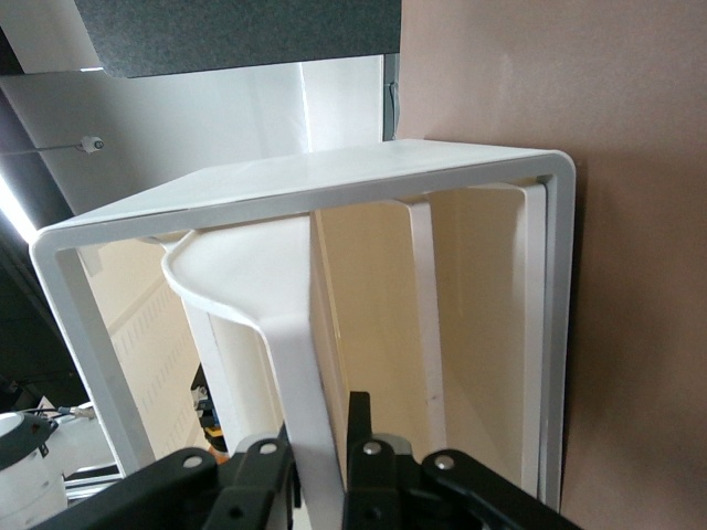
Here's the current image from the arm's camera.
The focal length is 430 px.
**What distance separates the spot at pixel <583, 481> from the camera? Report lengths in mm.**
Seen from the camera, the spot at pixel <583, 481> lies at a depth of 279 mm.

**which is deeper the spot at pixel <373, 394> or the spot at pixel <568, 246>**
Measured from the camera, the farther of the spot at pixel <373, 394> and the spot at pixel <568, 246> is the spot at pixel <373, 394>.

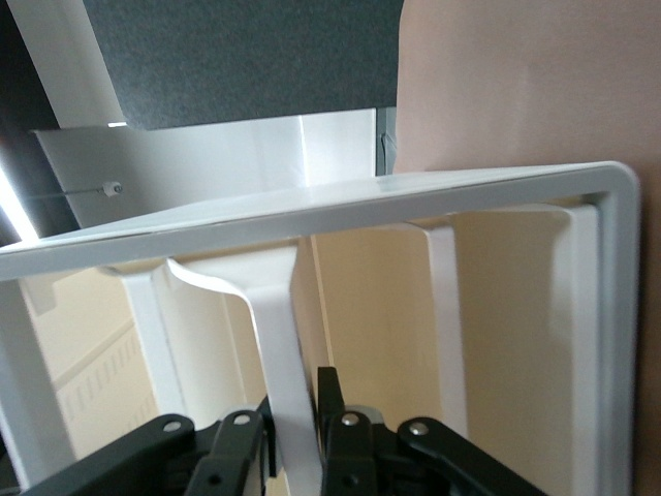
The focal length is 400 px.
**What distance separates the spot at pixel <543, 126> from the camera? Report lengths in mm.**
Seen from the camera, the spot at pixel <543, 126> lies at a depth of 248 mm.

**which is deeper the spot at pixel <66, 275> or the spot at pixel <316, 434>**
Measured from the camera, the farther of the spot at pixel <66, 275> and the spot at pixel <316, 434> is the spot at pixel <66, 275>.

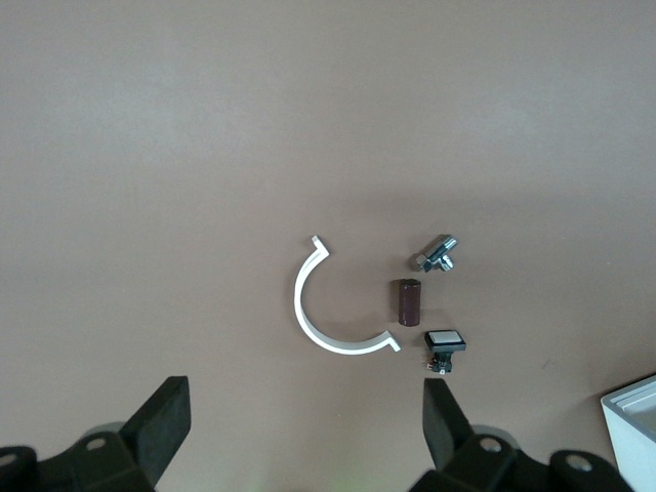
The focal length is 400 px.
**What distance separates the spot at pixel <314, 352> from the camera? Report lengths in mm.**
Seen from the camera, the spot at pixel <314, 352> lies at a depth of 573 mm.

